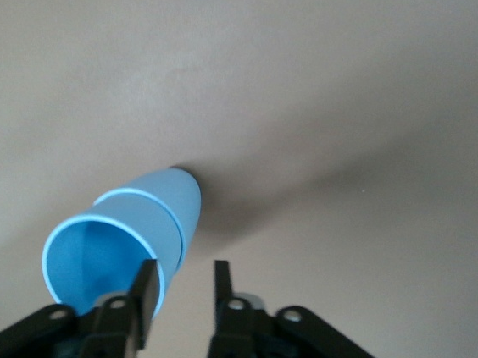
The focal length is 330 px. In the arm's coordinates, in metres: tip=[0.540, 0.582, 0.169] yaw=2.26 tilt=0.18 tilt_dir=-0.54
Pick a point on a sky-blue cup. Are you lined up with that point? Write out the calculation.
Sky-blue cup: pixel (143, 219)
Spot straight below the gripper: (225, 190)
Gap right in the image: about -0.033 m
Gap up in the image: about 0.020 m (measured parallel to the ground, though from here the point appears below the landing spot)
Image right, in the arm's axes = (cos(yaw), sin(yaw)) = (cos(2.26), sin(2.26)) = (-0.636, 0.772)
Image up, in the arm's axes = (-sin(yaw), cos(yaw)) = (-0.772, -0.636)
Move = gap right * image right + gap up * image up = -0.033 * (-0.636, 0.772) + 0.020 * (-0.772, -0.636) = (0.006, -0.038) m
Goal = tip + move = (0.540, 0.582) + (0.006, -0.038) = (0.546, 0.544) m
Length of the move = sqrt(0.006^2 + (-0.038)^2) = 0.038 m
Lined up (within 0.02 m)? 0.038 >= 0.02, so no
